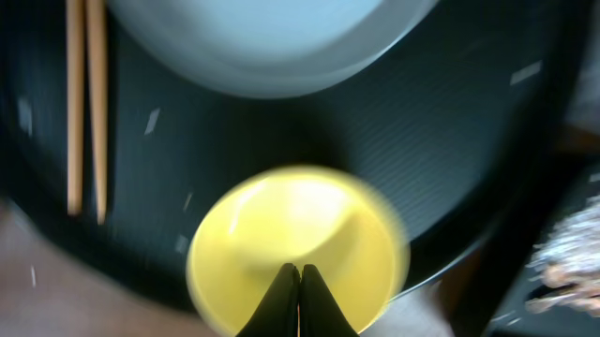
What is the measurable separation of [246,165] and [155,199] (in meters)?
0.065

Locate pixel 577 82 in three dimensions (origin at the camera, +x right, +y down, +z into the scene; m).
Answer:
(0.168, -0.051, 0.181)

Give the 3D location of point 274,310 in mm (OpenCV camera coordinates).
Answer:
(-5, 31, 65)

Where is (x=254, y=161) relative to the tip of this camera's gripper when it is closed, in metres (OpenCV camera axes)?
(-0.027, -0.039, 0.099)

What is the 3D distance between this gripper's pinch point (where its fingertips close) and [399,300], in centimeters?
17.7

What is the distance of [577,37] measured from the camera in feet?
0.575

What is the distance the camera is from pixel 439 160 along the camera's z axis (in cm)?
19.8

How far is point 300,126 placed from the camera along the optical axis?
0.616 ft

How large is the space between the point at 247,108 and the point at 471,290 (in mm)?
210

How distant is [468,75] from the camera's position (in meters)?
0.181

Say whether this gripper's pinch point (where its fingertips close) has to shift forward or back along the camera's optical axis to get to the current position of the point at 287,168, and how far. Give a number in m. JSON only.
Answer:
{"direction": "forward", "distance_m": 0.101}

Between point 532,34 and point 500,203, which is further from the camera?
point 500,203

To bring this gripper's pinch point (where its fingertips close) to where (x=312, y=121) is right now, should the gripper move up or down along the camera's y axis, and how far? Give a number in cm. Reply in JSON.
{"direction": "up", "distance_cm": 6.3}

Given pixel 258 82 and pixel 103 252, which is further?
pixel 103 252

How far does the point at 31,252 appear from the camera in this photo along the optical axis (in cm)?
21.4

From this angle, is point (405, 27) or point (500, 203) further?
point (500, 203)

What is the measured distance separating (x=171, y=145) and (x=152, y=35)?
0.064m

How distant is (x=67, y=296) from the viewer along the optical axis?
0.744ft

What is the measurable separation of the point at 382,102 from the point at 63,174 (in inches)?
8.00

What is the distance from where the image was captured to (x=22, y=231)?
0.208 metres

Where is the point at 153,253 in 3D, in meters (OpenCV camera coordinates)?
(-0.101, 0.060, 0.211)

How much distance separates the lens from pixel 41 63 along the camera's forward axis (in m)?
0.170

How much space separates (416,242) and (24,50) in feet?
0.883

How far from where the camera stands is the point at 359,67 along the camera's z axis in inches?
6.98

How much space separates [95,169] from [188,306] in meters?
0.118
